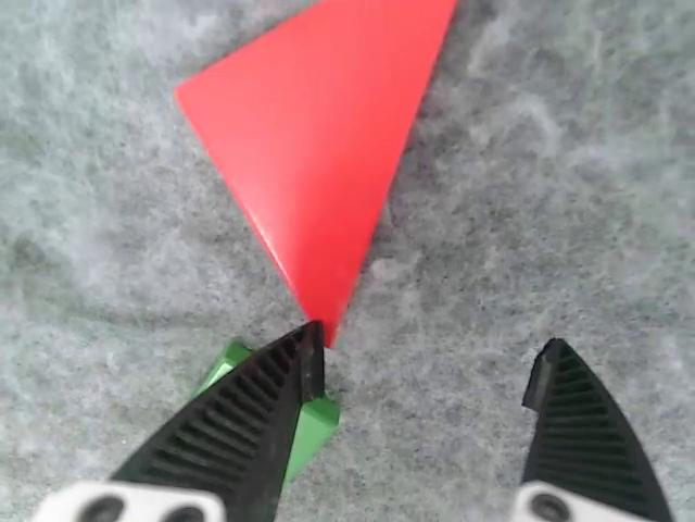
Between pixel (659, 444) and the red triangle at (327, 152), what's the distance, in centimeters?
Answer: approx. 13cm
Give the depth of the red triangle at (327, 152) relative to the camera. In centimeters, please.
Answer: approx. 11cm
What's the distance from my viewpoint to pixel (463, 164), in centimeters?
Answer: approx. 12cm
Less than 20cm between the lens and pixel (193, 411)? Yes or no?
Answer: yes
